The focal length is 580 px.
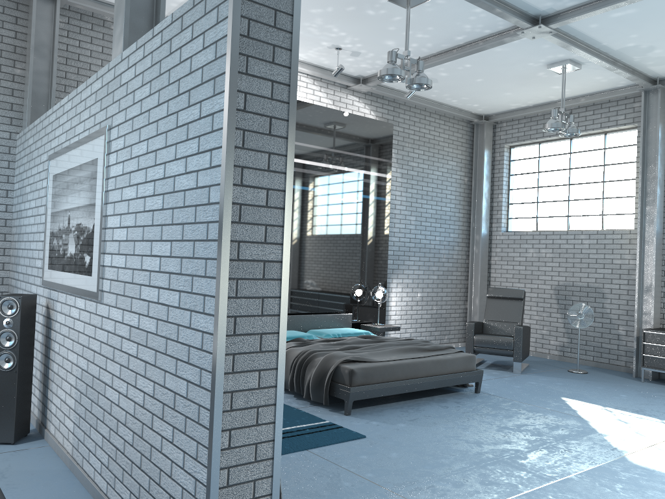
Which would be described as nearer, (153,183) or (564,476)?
(153,183)

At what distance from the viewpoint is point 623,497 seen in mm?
3568

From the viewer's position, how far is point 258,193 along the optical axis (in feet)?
7.43

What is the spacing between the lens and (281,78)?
7.62 ft

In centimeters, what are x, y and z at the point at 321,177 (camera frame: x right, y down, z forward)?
(-16, -99, 789)

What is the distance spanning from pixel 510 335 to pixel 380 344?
271 cm

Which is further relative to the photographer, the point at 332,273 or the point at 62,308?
the point at 332,273

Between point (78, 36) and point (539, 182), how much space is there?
7.10m

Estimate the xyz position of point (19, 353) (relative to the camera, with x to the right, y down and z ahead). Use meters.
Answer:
(-2.21, 0.73, 4.06)

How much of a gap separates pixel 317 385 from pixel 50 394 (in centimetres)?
230

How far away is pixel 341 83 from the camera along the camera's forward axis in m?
8.08

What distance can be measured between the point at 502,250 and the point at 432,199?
153 centimetres

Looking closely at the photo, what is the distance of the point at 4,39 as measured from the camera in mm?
5658

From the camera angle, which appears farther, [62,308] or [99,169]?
[62,308]

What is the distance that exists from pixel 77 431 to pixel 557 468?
10.6 ft

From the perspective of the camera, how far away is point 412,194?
9.19m

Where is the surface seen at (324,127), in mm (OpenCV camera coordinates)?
(-112, -1673, 7910)

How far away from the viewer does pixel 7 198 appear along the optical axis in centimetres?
569

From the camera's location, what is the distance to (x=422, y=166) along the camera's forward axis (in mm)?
9330

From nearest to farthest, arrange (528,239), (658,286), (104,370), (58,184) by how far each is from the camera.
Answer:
1. (104,370)
2. (58,184)
3. (658,286)
4. (528,239)

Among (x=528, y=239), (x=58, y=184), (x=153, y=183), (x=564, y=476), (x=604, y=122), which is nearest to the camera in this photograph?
(x=153, y=183)

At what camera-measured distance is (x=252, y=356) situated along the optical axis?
7.39 ft

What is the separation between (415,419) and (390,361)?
0.68 metres
